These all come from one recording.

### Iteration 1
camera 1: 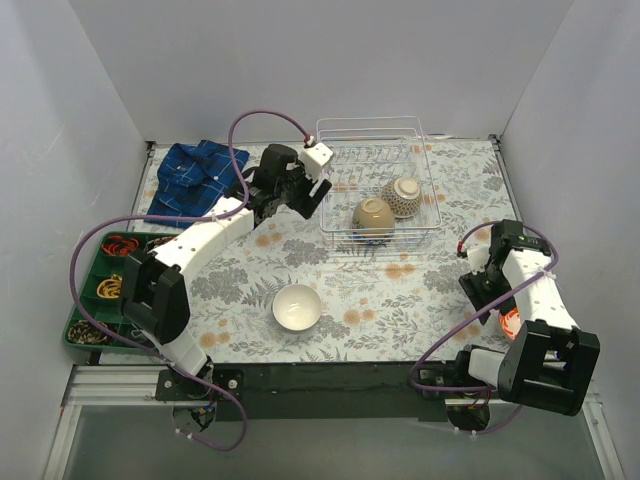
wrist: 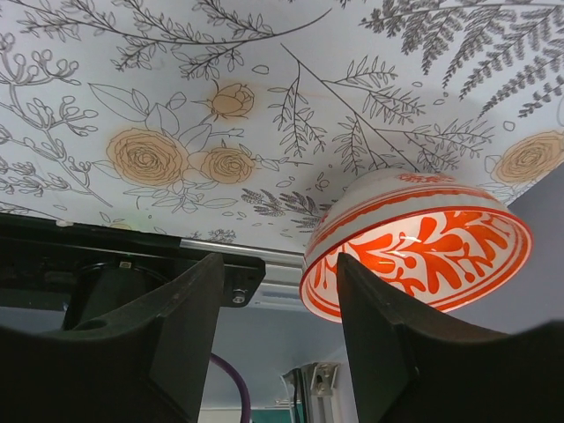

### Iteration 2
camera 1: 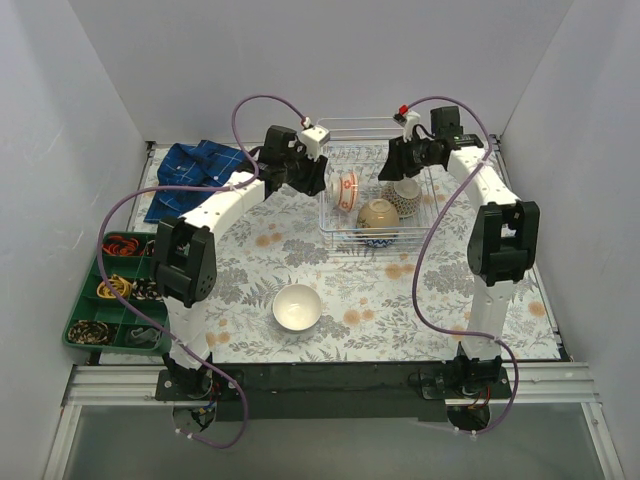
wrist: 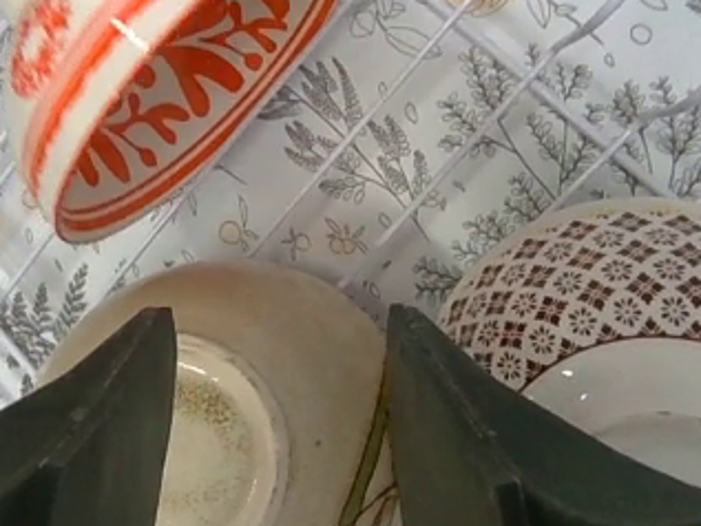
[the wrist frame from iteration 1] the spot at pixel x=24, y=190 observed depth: 18.9 cm
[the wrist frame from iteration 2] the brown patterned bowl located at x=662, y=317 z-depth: 18.9 cm
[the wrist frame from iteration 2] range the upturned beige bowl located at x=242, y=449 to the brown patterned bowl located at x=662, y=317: 9.9 cm
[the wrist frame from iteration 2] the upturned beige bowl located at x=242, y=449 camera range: 20.7 cm
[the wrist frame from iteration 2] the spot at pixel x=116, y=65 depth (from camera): 18.0 cm
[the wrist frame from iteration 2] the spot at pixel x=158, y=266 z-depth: 31.9 cm
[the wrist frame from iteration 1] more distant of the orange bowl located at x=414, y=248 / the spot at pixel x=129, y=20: the orange bowl located at x=414, y=248
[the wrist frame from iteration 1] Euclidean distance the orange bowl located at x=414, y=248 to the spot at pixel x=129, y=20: 19.7 cm
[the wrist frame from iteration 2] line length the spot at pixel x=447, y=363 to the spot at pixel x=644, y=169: 17.7 cm
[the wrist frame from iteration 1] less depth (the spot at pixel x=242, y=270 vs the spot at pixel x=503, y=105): the spot at pixel x=503, y=105
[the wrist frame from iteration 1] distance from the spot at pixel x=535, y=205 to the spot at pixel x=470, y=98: 14.4 cm
